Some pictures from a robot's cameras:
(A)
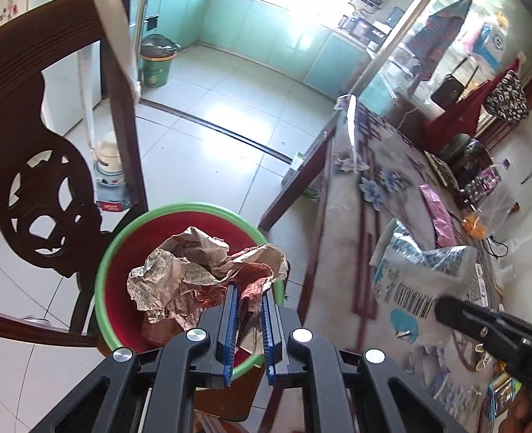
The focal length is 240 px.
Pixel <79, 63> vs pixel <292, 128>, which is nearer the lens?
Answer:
Pixel <79, 63>
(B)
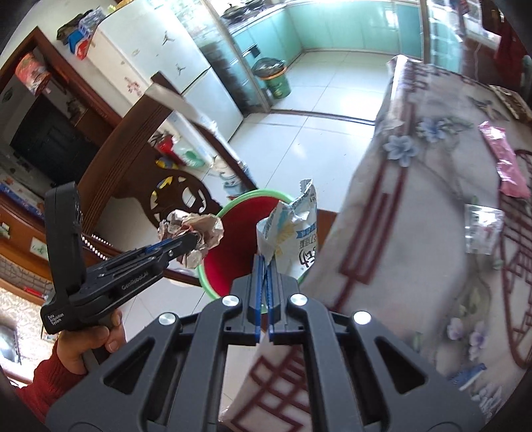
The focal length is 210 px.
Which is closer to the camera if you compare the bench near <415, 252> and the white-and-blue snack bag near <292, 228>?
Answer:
The white-and-blue snack bag
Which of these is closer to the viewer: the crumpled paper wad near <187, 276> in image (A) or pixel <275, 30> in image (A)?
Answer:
The crumpled paper wad near <187, 276> in image (A)
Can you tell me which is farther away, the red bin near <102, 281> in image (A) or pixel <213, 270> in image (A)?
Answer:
The red bin near <102, 281> in image (A)
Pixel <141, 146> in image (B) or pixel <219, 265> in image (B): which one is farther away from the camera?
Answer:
Pixel <219, 265> in image (B)
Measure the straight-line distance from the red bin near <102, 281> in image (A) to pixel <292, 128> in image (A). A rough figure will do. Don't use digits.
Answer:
One hundred seventy-three centimetres
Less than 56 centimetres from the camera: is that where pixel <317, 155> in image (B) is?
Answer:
No
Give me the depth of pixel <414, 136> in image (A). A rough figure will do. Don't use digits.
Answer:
One hundred four centimetres
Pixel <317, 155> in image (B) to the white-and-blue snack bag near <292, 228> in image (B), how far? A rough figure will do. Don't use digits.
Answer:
One hundred twenty-four centimetres
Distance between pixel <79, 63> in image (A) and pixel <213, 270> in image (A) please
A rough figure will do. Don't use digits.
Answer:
Thirty-five centimetres
